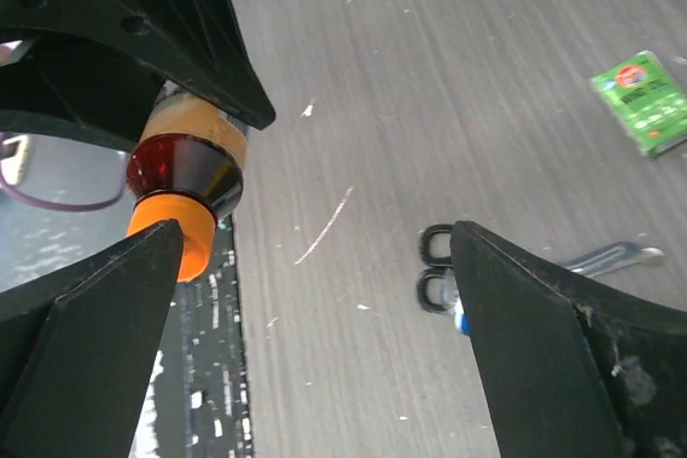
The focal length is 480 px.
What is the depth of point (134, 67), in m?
0.23
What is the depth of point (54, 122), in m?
0.19
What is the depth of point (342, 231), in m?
0.39
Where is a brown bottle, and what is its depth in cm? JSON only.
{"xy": [185, 168], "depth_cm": 17.0}
